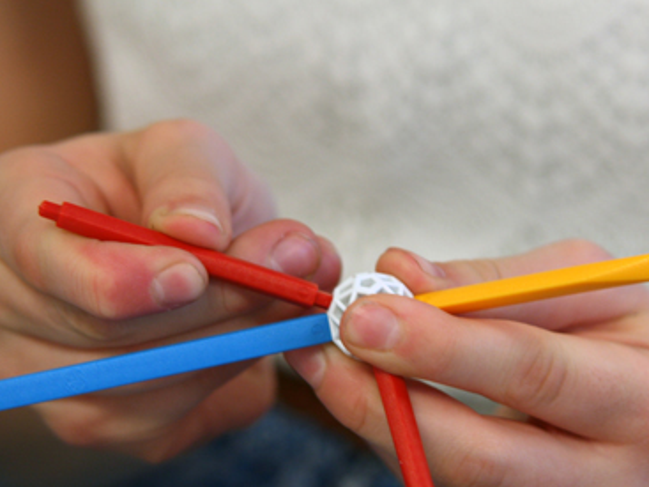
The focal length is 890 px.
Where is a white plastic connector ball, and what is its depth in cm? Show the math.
Pixel: (358, 293)
Endpoints: (329, 321), (389, 275)
Size in the image = √((389 − 329)² + (321 − 275)²) = 76 px
Physical size ≈ 1.5 cm
Depth = focal length × physical size / size in the image = 890 × 1.5 / 76 = 17.6 cm
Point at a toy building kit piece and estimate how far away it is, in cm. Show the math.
Pixel: (206, 257)
Endpoints: (43, 204), (329, 300)
Size in the image = √((329 − 43)² + (300 − 204)²) = 302 px
Physical size ≈ 6.1 cm
Depth = focal length × physical size / size in the image = 890 × 6.1 / 302 = 18.0 cm
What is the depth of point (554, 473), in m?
0.181
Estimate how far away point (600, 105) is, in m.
0.263
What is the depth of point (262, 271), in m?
0.182
